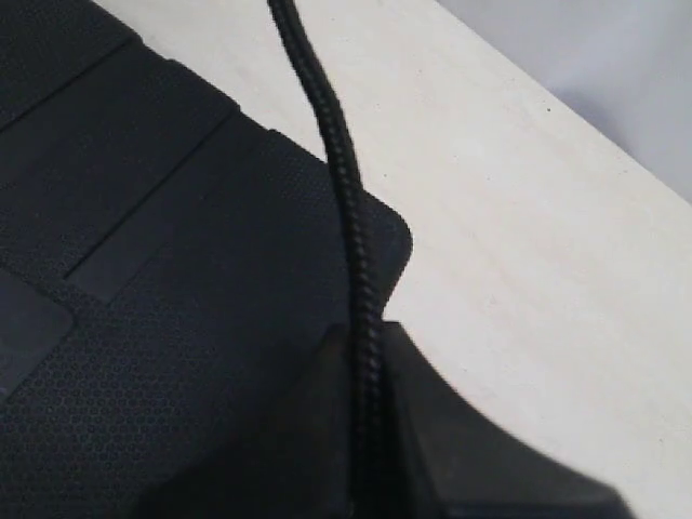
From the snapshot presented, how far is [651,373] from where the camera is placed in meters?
0.28

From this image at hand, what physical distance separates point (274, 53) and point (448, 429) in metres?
0.25

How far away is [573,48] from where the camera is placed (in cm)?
35.9

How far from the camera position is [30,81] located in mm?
146

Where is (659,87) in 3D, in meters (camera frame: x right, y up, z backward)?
(0.204, 0.098, -0.349)

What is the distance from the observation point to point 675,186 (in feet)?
1.25

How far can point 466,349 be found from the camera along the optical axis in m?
0.24

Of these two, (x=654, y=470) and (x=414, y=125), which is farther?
(x=414, y=125)

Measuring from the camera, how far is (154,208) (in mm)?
144

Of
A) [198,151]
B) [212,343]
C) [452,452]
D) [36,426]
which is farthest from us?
[198,151]

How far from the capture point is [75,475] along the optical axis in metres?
0.11

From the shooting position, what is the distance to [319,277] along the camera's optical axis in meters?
0.15

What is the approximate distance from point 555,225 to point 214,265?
0.757 ft

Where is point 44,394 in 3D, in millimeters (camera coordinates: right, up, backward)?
(-65, -34, -116)

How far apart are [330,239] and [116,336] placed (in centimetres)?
6.5

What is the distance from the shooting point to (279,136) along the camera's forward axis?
0.17 metres

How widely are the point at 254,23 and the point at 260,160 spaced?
0.526 feet

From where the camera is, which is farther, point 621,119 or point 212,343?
point 621,119

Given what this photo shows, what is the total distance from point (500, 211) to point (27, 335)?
241 mm

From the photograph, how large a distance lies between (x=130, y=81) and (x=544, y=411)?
8.49 inches

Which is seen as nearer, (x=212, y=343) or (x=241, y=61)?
(x=212, y=343)

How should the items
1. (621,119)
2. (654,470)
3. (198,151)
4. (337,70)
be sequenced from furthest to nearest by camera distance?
(621,119)
(337,70)
(654,470)
(198,151)

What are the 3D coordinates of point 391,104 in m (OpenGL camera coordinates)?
(0.027, 0.077, -0.307)
